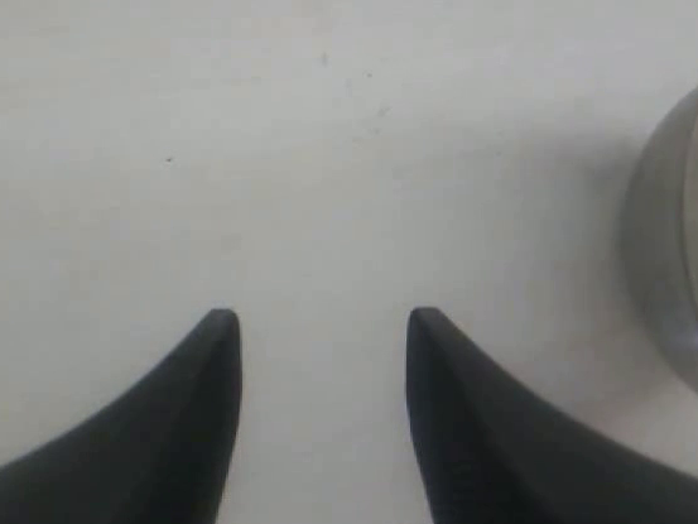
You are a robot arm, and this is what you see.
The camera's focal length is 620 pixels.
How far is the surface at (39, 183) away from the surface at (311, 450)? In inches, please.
Approx. 5.0 in
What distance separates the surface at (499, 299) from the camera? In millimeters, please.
Approx. 237 mm
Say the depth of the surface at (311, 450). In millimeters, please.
Approx. 216 mm
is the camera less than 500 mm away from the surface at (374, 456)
Yes
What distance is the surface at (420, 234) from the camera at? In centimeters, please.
Approx. 23.2 cm
